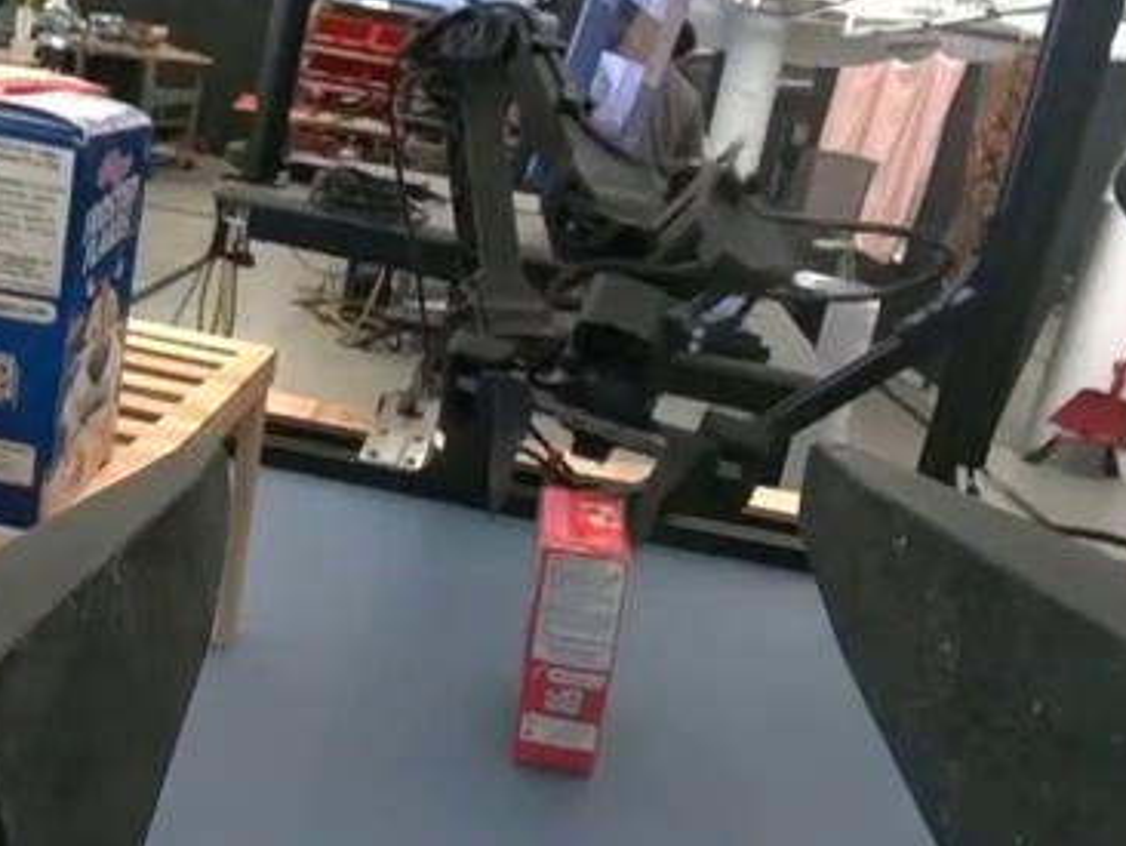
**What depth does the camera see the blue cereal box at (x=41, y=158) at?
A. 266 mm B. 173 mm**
A. 266 mm

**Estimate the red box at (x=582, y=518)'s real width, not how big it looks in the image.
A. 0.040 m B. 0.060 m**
A. 0.040 m

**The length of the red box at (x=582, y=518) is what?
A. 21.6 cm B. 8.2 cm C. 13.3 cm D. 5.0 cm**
C. 13.3 cm

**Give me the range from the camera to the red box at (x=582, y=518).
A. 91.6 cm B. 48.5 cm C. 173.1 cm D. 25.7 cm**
B. 48.5 cm

